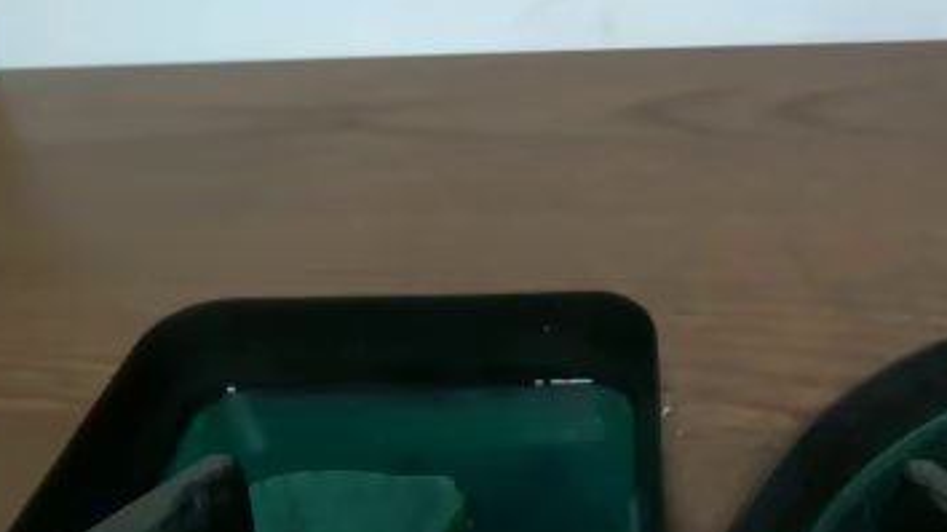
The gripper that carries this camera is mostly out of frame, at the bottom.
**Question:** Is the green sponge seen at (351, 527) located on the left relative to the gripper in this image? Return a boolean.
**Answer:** True

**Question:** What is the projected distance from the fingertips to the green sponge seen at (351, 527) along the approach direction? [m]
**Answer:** 0.111

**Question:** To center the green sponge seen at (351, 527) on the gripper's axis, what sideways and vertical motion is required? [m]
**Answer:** 0.062 to the left / 0.123 down

